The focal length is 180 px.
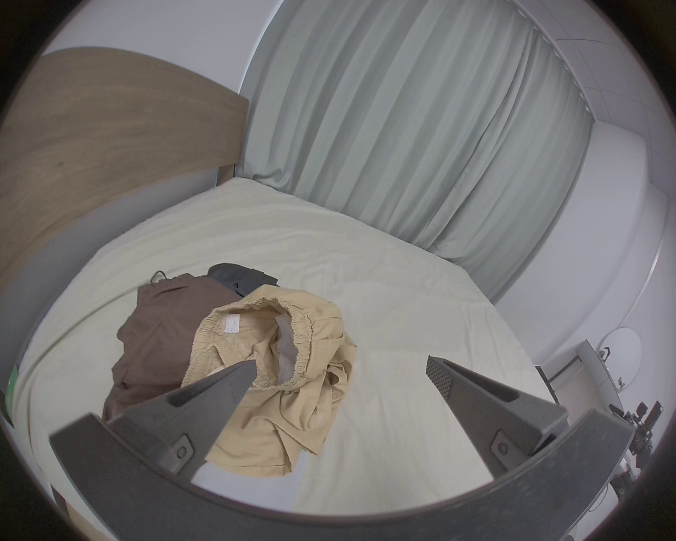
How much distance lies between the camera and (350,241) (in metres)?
0.851

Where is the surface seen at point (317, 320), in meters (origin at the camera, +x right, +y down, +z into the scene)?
(-0.027, 0.063, 0.225)

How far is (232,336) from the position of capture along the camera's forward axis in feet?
0.704

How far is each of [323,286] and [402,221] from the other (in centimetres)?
102.4

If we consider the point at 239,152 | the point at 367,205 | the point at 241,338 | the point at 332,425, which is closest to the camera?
the point at 241,338

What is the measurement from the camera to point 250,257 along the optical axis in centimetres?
47.3

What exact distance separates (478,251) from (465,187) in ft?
2.100

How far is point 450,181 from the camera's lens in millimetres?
1070

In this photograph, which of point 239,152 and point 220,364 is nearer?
point 220,364

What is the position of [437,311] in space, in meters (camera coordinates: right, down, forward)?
(0.394, 0.161, 0.664)

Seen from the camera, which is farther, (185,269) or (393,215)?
(393,215)

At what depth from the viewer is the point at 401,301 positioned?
0.615m

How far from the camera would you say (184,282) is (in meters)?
0.267

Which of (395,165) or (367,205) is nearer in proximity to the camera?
(395,165)

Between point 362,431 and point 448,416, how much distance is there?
0.233m

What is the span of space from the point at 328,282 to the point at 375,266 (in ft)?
0.926

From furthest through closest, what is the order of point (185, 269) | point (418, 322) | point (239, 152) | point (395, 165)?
point (395, 165) → point (239, 152) → point (418, 322) → point (185, 269)

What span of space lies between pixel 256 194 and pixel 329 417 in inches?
37.39

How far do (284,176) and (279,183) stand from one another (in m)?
0.051

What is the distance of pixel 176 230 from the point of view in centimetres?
40.8

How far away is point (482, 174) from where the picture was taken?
985 mm

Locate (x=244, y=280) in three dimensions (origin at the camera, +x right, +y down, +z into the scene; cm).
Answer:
(-18.8, 1.9, 34.3)

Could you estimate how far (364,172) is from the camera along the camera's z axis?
1.068 metres
